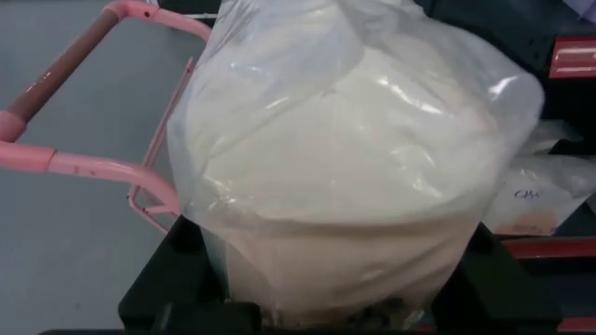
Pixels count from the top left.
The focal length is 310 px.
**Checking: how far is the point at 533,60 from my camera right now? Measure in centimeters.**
34.0

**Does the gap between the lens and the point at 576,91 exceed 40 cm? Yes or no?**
Yes

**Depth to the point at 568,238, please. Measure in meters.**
0.620

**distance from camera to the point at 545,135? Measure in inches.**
22.8

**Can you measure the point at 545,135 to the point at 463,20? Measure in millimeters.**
294

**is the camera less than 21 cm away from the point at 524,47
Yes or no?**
No

